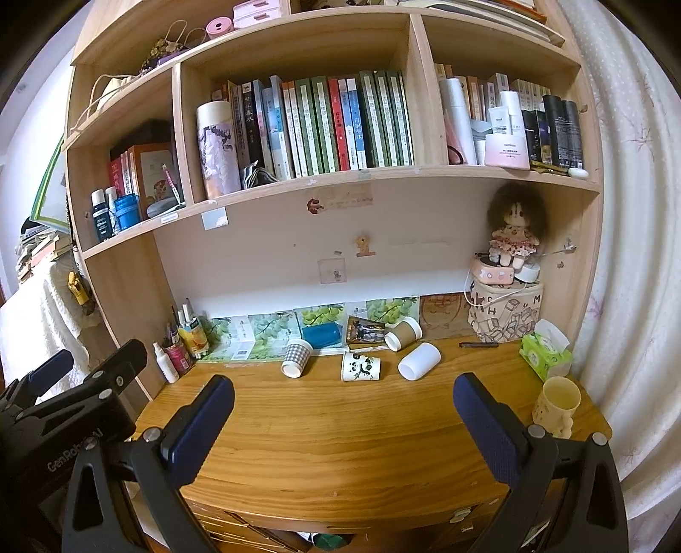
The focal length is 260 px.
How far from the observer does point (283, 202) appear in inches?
25.02

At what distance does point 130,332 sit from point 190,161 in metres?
0.505

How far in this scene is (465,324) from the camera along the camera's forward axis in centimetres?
75.1

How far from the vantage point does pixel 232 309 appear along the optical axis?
77.2 cm

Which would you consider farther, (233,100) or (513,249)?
(513,249)

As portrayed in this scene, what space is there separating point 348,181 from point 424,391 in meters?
0.456

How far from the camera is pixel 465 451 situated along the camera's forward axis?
0.384 metres

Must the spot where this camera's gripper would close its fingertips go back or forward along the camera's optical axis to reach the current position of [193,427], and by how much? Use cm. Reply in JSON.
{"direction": "back", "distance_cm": 5.9}

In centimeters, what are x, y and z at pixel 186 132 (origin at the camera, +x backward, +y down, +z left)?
(-30.3, -27.1, 25.5)

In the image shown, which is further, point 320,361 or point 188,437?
point 320,361

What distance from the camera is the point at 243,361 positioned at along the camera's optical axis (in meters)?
0.725

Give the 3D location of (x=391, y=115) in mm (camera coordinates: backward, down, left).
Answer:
(-406, -352, -89)

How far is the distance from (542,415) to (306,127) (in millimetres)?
711

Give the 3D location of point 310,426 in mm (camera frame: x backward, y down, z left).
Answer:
(-497, 263, 71)

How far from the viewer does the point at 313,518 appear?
0.313 m

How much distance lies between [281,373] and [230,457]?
0.910 ft

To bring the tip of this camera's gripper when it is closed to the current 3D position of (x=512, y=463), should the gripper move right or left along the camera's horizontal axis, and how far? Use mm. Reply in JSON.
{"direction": "right", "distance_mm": 51}

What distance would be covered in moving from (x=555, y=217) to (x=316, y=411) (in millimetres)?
746

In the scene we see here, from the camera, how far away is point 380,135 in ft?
1.391

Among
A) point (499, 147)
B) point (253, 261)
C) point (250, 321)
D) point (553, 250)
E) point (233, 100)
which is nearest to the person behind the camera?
point (499, 147)

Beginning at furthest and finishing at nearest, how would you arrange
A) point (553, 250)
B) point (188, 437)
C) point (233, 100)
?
point (553, 250) → point (233, 100) → point (188, 437)

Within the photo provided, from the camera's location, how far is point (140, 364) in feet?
0.379

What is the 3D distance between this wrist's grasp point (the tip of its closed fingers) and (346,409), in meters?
0.449

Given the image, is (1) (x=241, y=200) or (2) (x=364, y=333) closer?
(1) (x=241, y=200)

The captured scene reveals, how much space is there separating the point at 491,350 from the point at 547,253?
12.15 inches

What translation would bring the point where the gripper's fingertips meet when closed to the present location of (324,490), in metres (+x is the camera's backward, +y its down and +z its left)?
(-0.232, 0.289, 0.035)

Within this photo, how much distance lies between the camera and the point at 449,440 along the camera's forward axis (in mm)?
418
